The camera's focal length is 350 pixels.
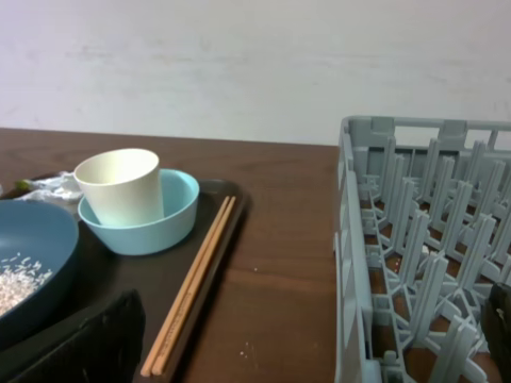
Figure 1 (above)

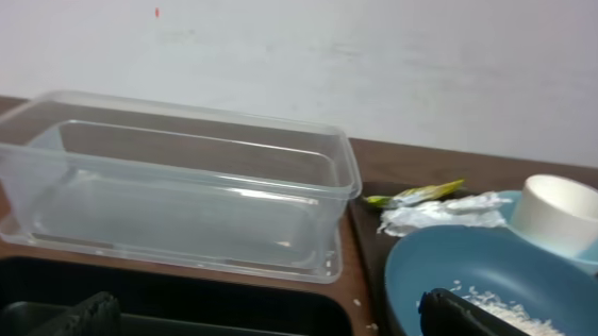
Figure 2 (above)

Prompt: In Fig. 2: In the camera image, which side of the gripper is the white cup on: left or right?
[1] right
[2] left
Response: 1

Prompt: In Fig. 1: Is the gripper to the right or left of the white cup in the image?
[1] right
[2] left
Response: 1

